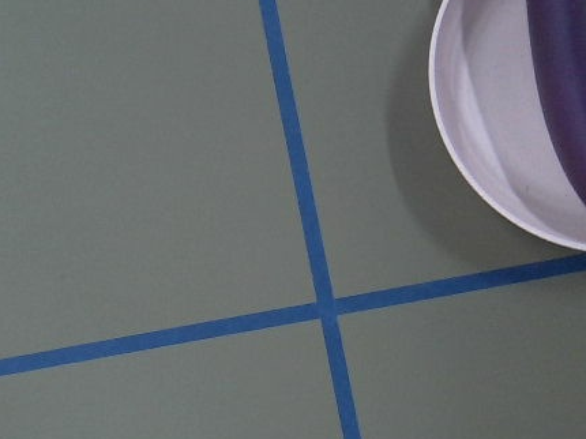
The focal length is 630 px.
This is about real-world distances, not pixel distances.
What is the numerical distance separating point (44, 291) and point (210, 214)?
0.365 ft

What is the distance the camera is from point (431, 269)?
0.379 meters

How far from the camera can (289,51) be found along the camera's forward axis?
1.280 ft

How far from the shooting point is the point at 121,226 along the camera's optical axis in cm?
37.9

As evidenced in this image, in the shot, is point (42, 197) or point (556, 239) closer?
point (556, 239)

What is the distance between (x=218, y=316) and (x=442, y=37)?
0.670 ft

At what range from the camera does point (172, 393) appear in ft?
1.215

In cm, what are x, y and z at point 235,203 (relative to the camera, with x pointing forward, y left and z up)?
(38.1, 3.5, 0.9)

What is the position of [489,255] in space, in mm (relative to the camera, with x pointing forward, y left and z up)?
(380, -116, -22)

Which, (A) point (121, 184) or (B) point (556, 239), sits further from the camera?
(A) point (121, 184)

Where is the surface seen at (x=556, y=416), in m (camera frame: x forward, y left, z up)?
(0.372, -0.154, -0.115)

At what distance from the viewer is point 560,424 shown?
37.1 centimetres

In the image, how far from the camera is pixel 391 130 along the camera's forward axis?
15.21 inches

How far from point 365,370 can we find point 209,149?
162 millimetres

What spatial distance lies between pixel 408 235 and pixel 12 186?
24.1cm

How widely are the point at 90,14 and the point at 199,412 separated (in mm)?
251

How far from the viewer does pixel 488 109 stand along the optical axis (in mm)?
381

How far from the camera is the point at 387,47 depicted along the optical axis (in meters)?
0.391

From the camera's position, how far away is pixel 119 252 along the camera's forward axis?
0.377 m

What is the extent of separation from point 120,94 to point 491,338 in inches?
10.47
